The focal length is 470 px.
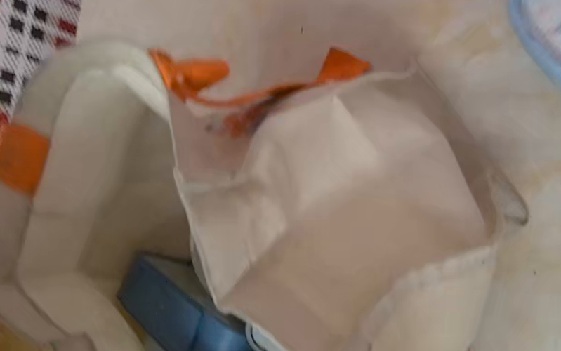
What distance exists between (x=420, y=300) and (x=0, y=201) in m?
0.27

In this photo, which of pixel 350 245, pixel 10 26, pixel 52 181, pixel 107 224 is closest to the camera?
pixel 350 245

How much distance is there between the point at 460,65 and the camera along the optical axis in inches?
15.00

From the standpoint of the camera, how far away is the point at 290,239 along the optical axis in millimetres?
257

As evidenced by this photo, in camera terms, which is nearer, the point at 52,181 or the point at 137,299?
the point at 52,181

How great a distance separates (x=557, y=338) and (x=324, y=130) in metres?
0.20

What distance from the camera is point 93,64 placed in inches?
12.03

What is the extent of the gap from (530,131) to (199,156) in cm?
24.0

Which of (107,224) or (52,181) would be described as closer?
(52,181)

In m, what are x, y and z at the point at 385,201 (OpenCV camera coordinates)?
(0.061, 0.014, 0.287)

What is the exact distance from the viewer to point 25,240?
0.31 meters

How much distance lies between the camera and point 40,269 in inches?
12.67

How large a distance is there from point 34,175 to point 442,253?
26.5cm

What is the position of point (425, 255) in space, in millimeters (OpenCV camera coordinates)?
(78, 40, 266)

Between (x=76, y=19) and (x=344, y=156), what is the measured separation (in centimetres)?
66.4

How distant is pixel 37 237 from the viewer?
317 millimetres

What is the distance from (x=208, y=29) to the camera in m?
0.56

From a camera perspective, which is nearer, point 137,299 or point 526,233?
point 526,233

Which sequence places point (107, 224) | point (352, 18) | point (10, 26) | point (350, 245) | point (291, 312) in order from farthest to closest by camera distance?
point (10, 26), point (352, 18), point (107, 224), point (350, 245), point (291, 312)

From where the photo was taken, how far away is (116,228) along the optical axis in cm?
39.1

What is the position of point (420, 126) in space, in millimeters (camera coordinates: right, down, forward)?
(92, -31, 324)

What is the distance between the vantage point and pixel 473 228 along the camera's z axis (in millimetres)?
291

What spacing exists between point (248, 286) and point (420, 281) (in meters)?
0.09
